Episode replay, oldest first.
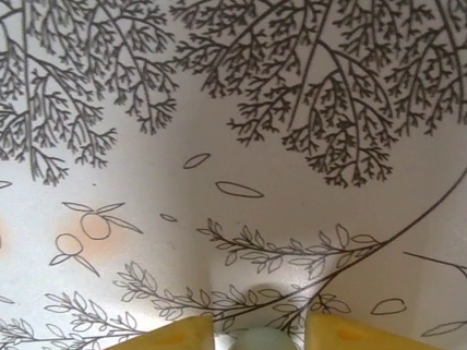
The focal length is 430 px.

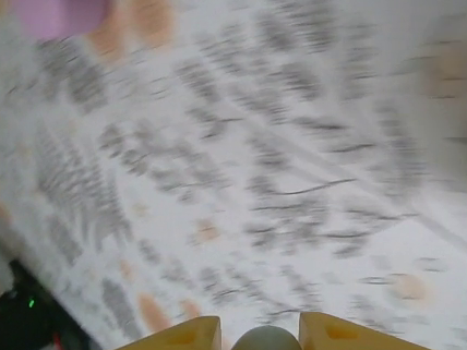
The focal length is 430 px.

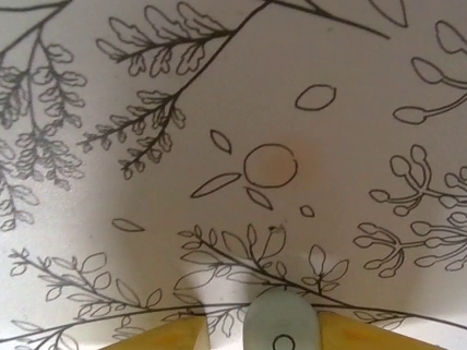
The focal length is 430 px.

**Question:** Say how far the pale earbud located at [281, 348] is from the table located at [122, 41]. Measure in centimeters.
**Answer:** Approximately 6.0 centimetres

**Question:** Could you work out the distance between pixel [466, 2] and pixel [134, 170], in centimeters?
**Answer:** Approximately 5.6 centimetres

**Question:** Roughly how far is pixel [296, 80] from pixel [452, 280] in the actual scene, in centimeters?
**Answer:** Approximately 5.7 centimetres

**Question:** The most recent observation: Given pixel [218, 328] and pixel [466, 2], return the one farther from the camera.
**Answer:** Pixel [218, 328]

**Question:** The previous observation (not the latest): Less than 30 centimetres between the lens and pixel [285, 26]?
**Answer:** Yes

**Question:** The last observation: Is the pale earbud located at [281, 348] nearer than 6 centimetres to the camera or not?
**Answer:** No

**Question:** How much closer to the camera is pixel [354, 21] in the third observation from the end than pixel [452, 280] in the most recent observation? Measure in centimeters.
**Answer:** 2.2 centimetres

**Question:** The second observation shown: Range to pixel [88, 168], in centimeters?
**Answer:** Approximately 27.8 centimetres

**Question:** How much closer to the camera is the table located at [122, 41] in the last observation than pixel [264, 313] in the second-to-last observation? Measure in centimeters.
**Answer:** 13.1 centimetres

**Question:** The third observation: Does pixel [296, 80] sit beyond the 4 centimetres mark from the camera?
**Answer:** Yes

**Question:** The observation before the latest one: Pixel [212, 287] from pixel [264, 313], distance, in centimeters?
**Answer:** Approximately 3.6 centimetres

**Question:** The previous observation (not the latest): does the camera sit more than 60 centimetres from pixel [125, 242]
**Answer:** No

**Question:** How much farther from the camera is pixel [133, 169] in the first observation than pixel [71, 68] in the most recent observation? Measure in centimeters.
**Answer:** 2.2 centimetres

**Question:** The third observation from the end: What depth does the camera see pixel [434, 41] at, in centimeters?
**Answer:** Approximately 6.3 centimetres

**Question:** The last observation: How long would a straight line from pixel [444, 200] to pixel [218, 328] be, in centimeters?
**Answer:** Approximately 5.3 centimetres

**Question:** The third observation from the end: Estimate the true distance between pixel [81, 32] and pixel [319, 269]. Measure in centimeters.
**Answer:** Approximately 6.2 centimetres

